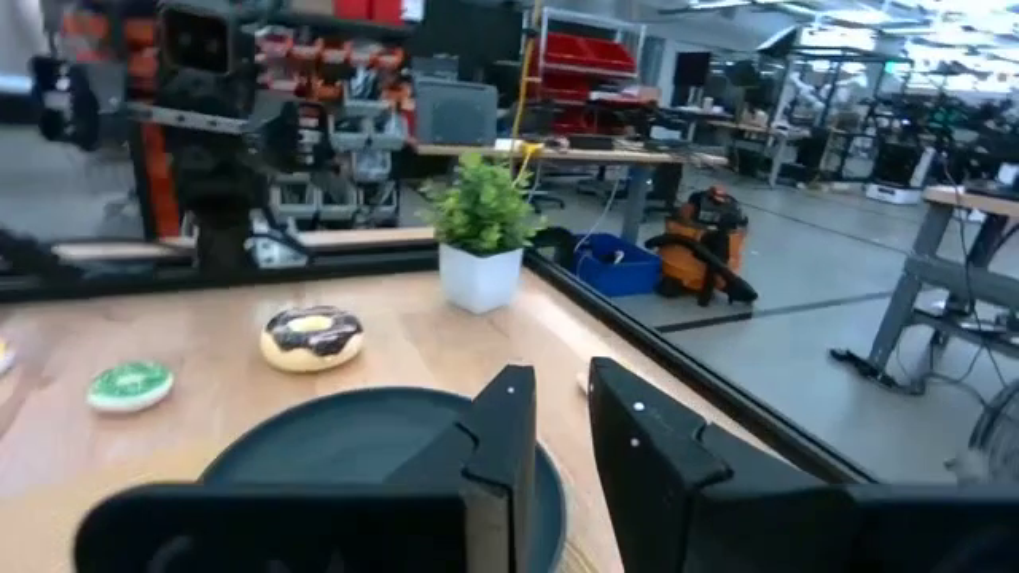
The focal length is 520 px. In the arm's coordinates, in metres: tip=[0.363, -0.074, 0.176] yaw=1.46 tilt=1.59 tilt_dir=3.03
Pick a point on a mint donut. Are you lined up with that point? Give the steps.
Mint donut: at (129, 389)
Going straight down, the gripper lands: below the image
Gap right in the image ≈ -0.265 m
Gap up in the image ≈ 0.210 m
Image right, in the arm's axes = (cos(yaw), sin(yaw)) = (cos(1.46), sin(1.46)) = (0.111, 0.994)
Image up, in the arm's axes = (-sin(yaw), cos(yaw)) = (-0.994, 0.111)
Move = gap right × image right + gap up × image up = -0.265 × (0.111, 0.994) + 0.210 × (-0.994, 0.111) = (-0.238, -0.240) m
Target = tip + move = (0.363, -0.074) + (-0.238, -0.240) = (0.125, -0.314) m
Distance to move = √((-0.238)² + (-0.240)²) = 0.338 m
Lined up (within 0.02 m)? 0.338 ≥ 0.02, so no
